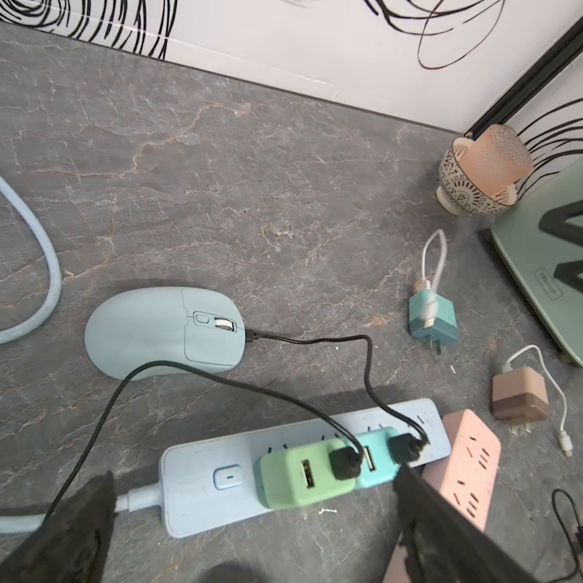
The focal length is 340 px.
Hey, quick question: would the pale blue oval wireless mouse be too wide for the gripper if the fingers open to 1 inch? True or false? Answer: True.
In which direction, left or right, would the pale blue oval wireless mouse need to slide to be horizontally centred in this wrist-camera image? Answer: Right.
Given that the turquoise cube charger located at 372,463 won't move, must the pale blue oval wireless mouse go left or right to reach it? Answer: Right.
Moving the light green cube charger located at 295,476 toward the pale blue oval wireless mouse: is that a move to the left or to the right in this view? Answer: Left.
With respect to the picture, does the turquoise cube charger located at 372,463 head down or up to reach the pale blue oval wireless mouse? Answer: Up.
